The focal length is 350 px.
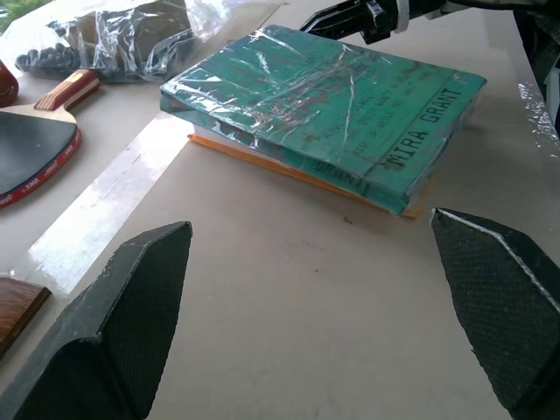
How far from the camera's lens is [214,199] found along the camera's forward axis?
26.0cm

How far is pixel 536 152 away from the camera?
25.0cm

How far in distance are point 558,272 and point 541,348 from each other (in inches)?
0.57

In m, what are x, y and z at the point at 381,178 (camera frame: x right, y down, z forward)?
(0.057, -0.018, 0.193)

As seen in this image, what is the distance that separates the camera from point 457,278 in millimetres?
89

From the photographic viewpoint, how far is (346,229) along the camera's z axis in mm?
221

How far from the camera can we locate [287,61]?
0.291 m

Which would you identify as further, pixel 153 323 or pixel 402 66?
pixel 402 66

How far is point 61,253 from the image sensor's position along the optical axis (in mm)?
237

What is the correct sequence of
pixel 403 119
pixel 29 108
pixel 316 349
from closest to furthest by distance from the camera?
pixel 316 349 < pixel 403 119 < pixel 29 108

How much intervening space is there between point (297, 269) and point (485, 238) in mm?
138

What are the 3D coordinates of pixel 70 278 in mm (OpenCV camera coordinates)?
(-137, 44, 222)

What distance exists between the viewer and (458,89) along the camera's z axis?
9.67 inches

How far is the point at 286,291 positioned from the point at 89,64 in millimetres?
368

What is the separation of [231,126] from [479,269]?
0.640 ft

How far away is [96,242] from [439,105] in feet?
0.845

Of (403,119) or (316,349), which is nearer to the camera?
(316,349)

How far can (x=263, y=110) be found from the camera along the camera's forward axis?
9.78 inches

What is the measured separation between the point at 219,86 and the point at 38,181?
171 mm

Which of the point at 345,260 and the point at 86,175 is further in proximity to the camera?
the point at 86,175

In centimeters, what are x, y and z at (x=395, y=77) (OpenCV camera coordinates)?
(8.8, -10.2, 26.2)

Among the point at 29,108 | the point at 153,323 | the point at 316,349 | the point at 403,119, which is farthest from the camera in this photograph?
the point at 29,108

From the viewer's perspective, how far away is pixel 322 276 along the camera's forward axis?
7.90 inches
